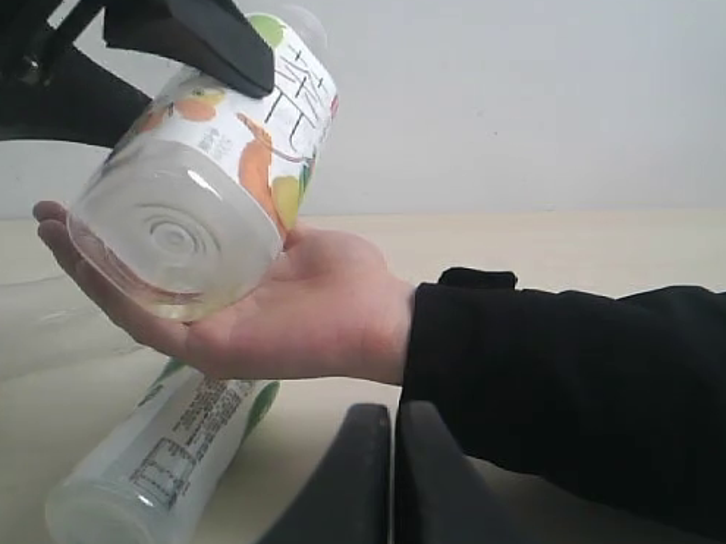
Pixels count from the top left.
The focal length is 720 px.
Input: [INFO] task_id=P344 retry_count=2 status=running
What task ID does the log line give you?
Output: P344
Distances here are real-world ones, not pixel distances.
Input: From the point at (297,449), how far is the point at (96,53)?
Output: Estimated: 404 mm.
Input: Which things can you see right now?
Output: Two labelled plastic bottles, a hand, a black sleeve, black gripper parts, a pale table and a wall
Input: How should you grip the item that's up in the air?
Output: Gently, so the plastic isn't crushed
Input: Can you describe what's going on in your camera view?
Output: A clear plastic bottle with a fruit-patterned label is held between a black gripper and a person's open hand, while another bottle lies on a pale table below.
